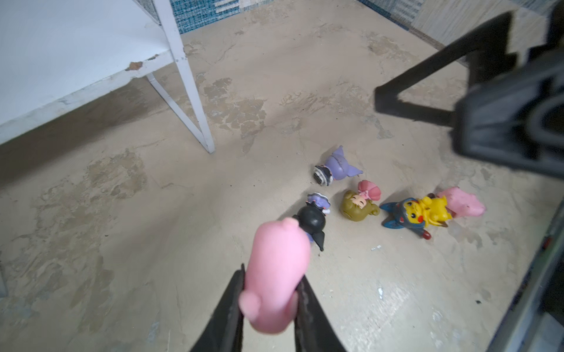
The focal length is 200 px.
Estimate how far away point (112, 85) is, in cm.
15.9
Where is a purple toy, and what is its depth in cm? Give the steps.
Location: (335, 169)
Edge pixels: (319, 184), (347, 162)
Apparent size = √((347 - 319)² + (184 - 162)²) = 36 px
Real size ≈ 5.0 cm
Depth = focal length · real size / apparent size = 200 · 5.0 / 36 = 27.8 cm
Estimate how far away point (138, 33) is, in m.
0.180
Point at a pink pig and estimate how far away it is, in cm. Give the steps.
Location: (279, 260)
Edge pixels: (247, 267), (300, 280)
Apparent size = √((300 - 247)² + (280 - 267)²) = 55 px
Real size ≈ 2.2 cm
Depth = focal length · real size / apparent size = 200 · 2.2 / 55 = 8.0 cm
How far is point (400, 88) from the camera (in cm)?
13.4
